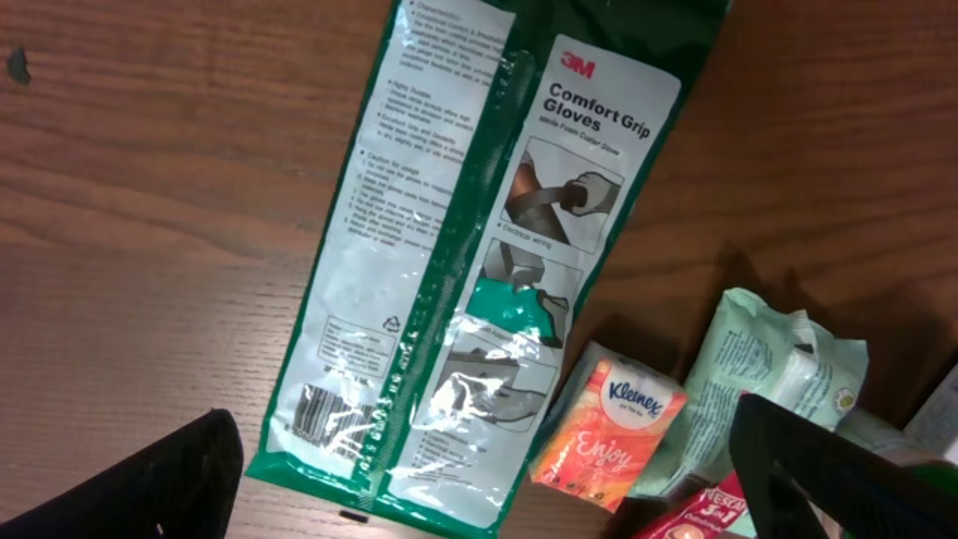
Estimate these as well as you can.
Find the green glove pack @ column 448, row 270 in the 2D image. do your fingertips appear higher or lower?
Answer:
lower
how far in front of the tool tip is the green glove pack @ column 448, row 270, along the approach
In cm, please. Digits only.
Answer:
13.7
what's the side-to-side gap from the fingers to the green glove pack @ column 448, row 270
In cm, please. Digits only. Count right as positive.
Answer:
-1.3
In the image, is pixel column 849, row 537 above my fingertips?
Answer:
no
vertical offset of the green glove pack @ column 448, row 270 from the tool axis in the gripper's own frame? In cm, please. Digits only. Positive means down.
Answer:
2.6
